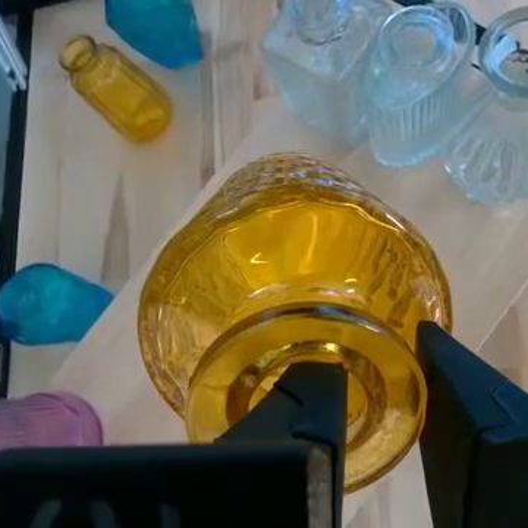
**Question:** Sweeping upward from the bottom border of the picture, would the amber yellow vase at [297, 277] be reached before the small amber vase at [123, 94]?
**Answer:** Yes

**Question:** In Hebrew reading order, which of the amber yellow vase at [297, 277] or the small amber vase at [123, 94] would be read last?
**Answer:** The small amber vase

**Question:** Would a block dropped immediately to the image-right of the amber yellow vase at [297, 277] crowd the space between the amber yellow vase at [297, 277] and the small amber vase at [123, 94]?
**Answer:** No

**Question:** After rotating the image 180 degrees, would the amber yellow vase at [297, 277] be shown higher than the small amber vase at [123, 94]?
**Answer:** Yes

